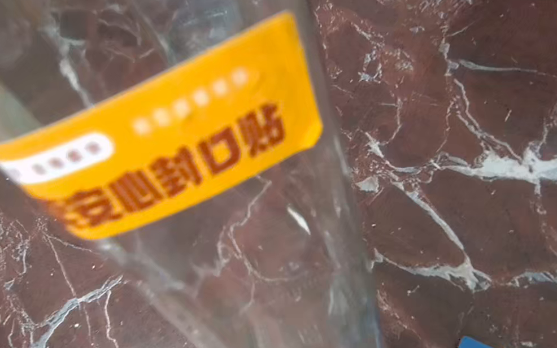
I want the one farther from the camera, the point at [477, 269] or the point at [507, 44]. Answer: the point at [507, 44]
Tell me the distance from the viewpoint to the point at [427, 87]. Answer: roughly 262 millimetres
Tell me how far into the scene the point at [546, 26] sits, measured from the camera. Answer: roughly 262 millimetres
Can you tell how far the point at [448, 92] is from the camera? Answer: roughly 257 millimetres
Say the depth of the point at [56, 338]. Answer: roughly 243 millimetres
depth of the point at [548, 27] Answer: roughly 261 millimetres
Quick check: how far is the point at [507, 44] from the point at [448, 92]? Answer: roughly 50 millimetres
